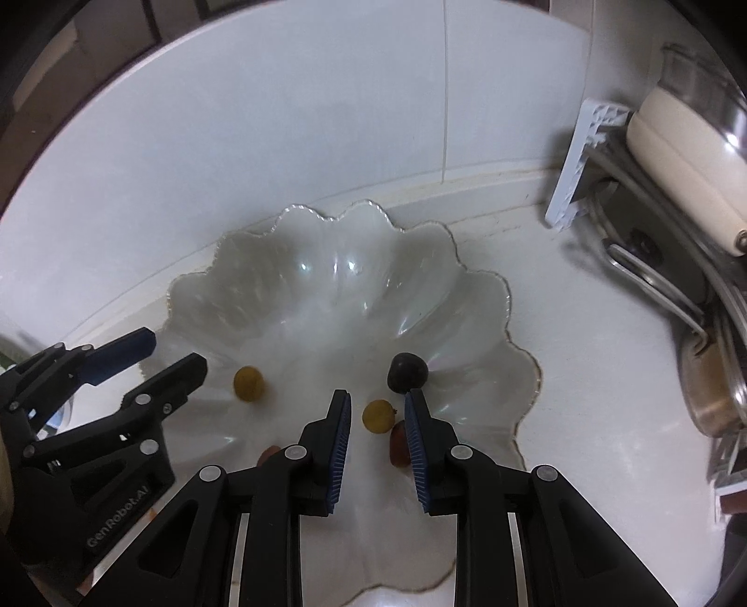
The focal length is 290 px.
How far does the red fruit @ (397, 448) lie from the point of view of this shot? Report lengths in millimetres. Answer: 175 millimetres.
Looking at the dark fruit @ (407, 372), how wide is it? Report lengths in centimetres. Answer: 2.7 centimetres.
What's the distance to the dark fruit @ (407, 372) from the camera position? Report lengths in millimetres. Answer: 192 millimetres.
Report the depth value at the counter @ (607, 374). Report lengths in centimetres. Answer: 19.7 centimetres.
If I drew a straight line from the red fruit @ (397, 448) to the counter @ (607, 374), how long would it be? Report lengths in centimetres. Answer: 20.0 centimetres.
